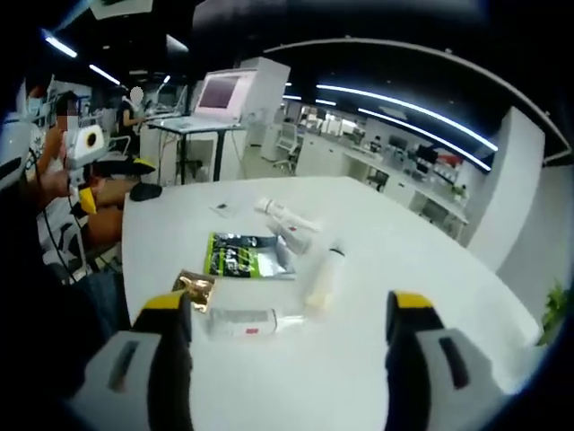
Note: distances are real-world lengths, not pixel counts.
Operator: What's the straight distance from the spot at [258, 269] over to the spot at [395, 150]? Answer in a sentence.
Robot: The spot at [258, 269] and the spot at [395, 150] sit about 536.3 cm from each other.
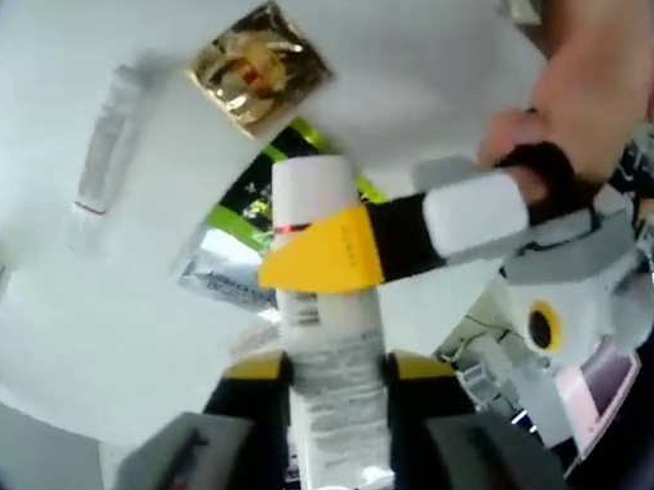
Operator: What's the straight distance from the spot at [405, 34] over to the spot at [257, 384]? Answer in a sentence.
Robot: The spot at [405, 34] and the spot at [257, 384] sit about 20.2 cm from each other.
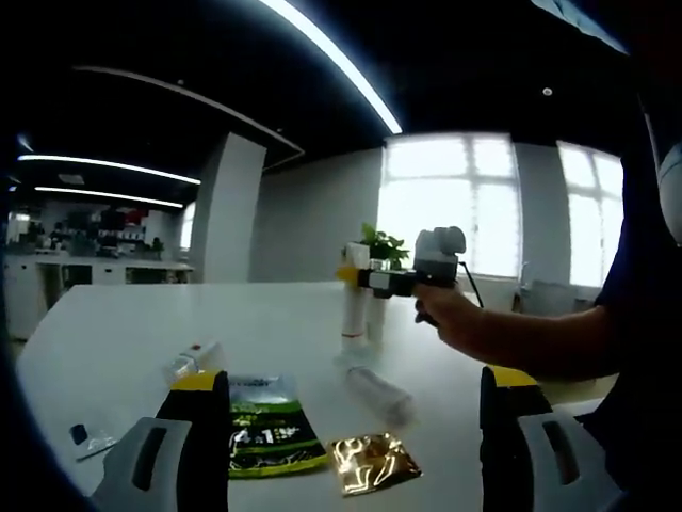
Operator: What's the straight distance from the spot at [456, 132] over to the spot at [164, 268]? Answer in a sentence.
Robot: The spot at [456, 132] and the spot at [164, 268] sit about 373.0 cm from each other.
